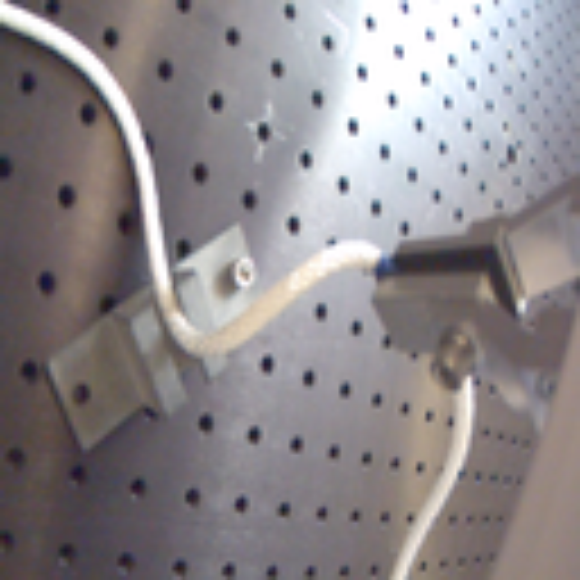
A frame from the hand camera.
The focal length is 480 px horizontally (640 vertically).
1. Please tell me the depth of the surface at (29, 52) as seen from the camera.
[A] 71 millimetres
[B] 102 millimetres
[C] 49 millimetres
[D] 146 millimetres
[D] 146 millimetres
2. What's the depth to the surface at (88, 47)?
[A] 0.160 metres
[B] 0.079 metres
[A] 0.160 metres
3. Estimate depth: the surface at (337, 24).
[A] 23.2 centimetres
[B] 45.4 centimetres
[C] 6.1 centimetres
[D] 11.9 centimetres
[A] 23.2 centimetres
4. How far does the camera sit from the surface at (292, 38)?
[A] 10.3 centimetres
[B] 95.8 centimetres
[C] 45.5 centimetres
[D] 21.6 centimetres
[D] 21.6 centimetres
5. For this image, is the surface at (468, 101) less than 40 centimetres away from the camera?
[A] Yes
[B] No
[A] Yes
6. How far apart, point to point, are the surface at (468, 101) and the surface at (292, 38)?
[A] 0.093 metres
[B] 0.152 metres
[B] 0.152 metres
